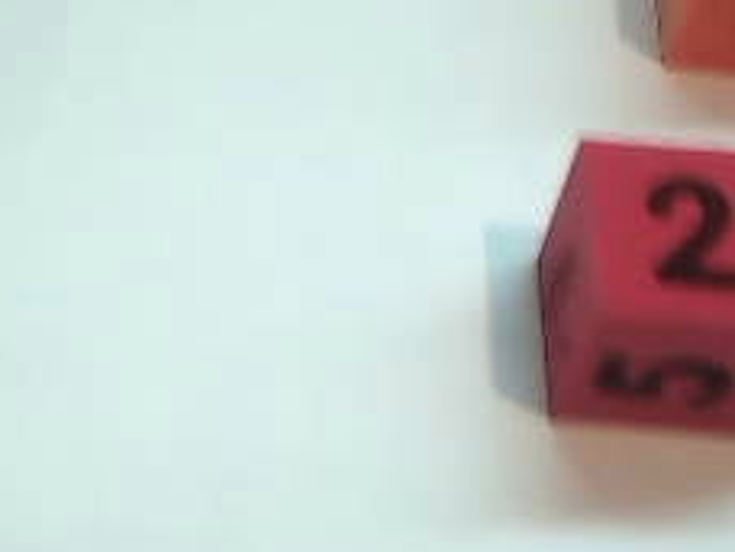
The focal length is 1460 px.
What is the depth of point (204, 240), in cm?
38.4
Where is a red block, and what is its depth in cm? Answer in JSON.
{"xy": [678, 272], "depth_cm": 32.4}
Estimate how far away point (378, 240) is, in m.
0.387
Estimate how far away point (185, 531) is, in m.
0.333
